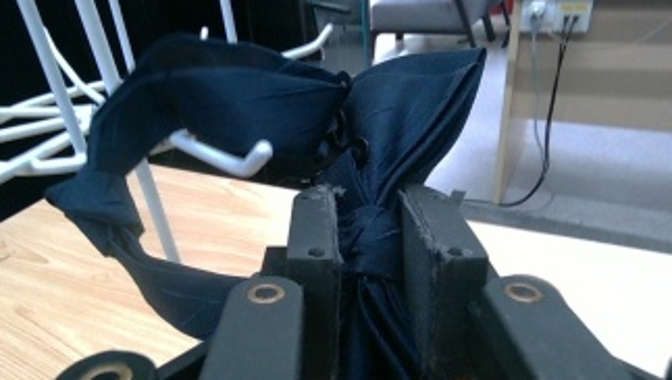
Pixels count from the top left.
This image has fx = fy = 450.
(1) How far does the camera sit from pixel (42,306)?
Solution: About 0.38 metres
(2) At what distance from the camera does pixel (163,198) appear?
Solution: About 0.52 metres
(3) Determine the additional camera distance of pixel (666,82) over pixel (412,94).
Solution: About 1.07 metres
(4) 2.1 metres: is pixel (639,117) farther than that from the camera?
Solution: Nope
